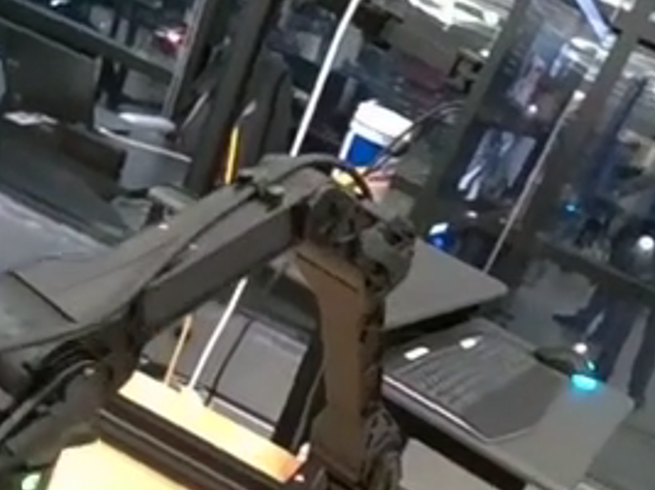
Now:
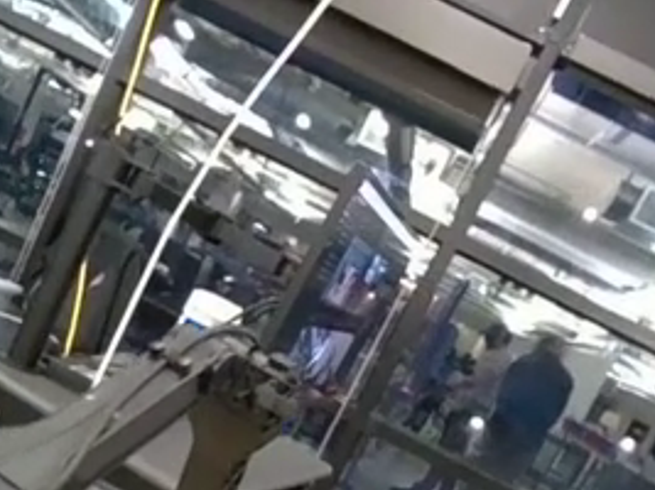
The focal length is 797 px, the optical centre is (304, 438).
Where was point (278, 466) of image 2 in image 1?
[449, 287]
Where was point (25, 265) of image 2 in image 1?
[175, 100]
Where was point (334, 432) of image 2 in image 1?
[498, 256]
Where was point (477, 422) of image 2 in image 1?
[646, 242]
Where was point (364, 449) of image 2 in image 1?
[528, 274]
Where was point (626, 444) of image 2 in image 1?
out of view
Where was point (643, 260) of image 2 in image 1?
out of view
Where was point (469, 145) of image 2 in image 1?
out of view
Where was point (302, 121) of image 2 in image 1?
out of view
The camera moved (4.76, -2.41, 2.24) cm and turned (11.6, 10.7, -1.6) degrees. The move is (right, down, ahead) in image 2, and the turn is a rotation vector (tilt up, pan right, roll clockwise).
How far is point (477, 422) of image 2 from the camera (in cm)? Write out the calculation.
Match in image 1: (646, 242)
Lens distortion: small
Without the rotation = (646, 242) rotated by (-11.6, -10.7, 1.6) degrees = (477, 421)
Parallax in y = 421 - 422 = -1 px, too small to triangulate
Depth ≈ 368.4 cm
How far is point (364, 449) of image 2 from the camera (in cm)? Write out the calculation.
Match in image 1: (528, 274)
Lens distortion: small
Without the rotation = (528, 274) rotated by (-11.6, -10.7, 1.6) degrees = (373, 445)
Parallax in x = 373 - 364 = 9 px, too small to triangulate
Depth ≈ 372.9 cm
